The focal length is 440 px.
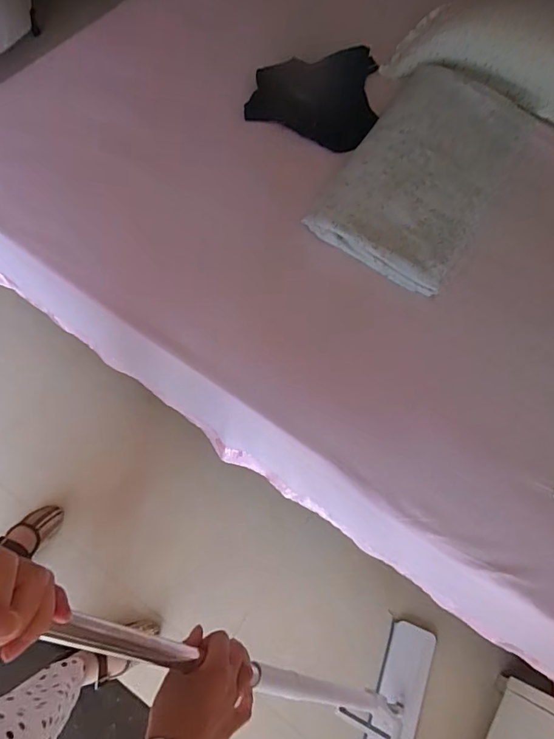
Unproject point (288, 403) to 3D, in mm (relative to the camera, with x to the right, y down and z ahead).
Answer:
(22, 66, 841)

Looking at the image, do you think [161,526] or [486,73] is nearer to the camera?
[486,73]

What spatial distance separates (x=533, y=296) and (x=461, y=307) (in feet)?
0.436

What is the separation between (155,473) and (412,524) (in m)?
0.931

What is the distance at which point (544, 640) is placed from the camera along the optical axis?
0.763m

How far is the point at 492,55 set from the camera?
1.085 metres

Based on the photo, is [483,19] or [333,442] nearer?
[333,442]

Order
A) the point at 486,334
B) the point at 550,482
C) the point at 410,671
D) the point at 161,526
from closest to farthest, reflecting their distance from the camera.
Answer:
1. the point at 550,482
2. the point at 486,334
3. the point at 410,671
4. the point at 161,526

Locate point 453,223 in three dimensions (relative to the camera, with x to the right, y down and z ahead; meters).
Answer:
(0.376, -0.311, 0.936)

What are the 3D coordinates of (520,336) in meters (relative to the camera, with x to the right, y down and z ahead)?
(0.479, -0.065, 0.863)

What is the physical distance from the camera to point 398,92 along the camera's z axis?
108.1 centimetres

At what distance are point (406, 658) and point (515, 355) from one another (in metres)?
0.749

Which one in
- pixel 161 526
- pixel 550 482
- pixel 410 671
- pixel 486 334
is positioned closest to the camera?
pixel 550 482

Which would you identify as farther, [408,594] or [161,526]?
[161,526]

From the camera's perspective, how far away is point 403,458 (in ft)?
2.685

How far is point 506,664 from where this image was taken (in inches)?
40.83

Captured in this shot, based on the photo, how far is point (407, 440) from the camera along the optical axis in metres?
0.835

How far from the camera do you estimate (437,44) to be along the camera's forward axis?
3.633ft

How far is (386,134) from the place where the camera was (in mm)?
1008

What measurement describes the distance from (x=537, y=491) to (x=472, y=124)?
83.3 centimetres

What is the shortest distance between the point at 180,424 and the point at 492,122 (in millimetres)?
1231

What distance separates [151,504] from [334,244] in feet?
3.219

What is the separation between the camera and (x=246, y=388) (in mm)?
852
